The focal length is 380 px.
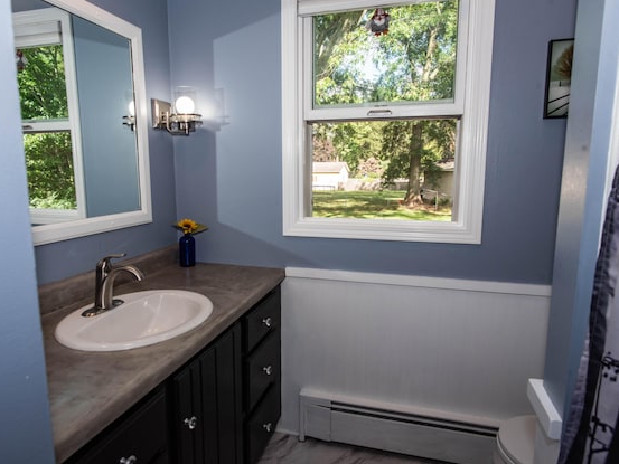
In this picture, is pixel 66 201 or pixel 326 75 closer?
pixel 66 201

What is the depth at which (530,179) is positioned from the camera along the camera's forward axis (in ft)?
5.60

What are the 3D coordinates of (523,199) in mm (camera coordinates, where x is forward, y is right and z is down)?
(1727, 935, -143)

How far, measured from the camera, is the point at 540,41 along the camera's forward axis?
162 cm

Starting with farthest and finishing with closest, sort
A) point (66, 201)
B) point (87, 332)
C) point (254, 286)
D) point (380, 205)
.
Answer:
point (380, 205)
point (254, 286)
point (66, 201)
point (87, 332)

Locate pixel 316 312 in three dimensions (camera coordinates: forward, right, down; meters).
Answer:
(2.02, 0.03, 0.42)

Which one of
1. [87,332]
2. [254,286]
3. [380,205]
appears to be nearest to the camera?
[87,332]

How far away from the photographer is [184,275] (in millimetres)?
1845

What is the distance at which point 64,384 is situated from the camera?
86cm

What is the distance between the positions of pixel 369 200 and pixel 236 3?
1188 millimetres

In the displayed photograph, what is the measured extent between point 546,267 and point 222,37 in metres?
1.89

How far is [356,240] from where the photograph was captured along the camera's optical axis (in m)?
1.93

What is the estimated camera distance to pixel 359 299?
196 cm

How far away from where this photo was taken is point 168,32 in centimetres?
198

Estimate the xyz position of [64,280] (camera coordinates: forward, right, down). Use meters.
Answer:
(1.39, -0.91, 0.18)

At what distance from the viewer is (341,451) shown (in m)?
1.99

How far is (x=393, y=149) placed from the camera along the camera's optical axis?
6.38 ft

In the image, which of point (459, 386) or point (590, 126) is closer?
point (590, 126)

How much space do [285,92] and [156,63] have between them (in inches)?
26.3

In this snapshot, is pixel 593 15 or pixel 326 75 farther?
pixel 326 75

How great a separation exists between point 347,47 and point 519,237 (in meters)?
1.21

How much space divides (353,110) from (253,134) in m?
0.51

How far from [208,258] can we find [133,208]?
504 mm
